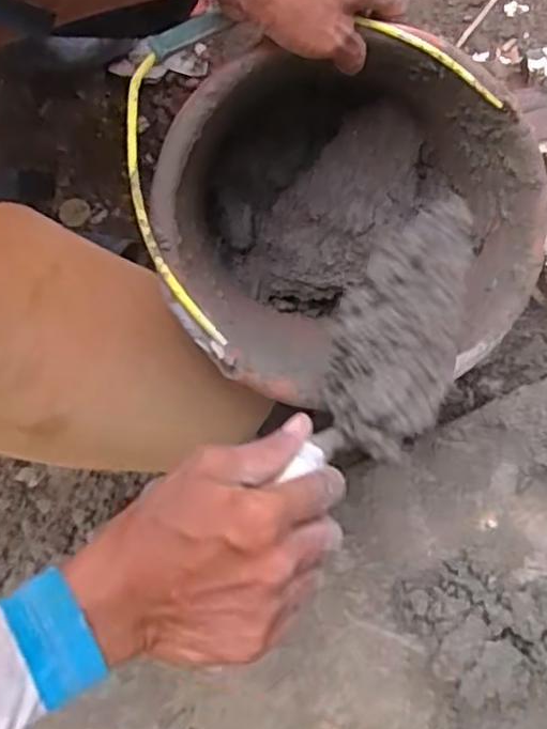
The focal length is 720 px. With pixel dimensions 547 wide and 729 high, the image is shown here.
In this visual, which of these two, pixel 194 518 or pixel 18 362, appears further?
pixel 18 362

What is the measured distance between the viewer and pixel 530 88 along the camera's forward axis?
674 mm

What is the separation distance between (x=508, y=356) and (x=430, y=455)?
130 millimetres

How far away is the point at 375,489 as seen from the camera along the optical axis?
62.8 cm

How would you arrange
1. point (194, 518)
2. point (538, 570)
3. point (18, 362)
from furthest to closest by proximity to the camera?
point (538, 570) → point (18, 362) → point (194, 518)

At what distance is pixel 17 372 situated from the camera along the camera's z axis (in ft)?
1.751

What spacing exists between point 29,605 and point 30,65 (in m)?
0.586

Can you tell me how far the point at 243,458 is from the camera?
1.460 feet

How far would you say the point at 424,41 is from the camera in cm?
44.6

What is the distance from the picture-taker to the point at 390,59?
1.821 feet

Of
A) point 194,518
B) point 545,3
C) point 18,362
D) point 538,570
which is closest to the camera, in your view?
point 194,518

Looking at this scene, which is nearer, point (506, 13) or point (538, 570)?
point (538, 570)

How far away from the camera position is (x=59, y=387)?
0.548 meters

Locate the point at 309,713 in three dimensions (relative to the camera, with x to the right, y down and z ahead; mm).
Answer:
(36, 262, 645)

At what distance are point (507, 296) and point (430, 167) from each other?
0.466 feet

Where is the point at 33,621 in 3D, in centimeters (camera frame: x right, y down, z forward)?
(-11.3, 11.8, 41.4)

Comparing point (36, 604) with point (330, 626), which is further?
point (330, 626)

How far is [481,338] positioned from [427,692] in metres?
0.280

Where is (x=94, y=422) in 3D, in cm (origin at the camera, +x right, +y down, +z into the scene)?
(-12.2, 3.4, 55.7)

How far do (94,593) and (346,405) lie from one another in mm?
168

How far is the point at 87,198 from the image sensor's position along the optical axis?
2.538ft

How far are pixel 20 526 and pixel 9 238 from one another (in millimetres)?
292

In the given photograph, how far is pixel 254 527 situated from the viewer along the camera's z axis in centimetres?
39.8
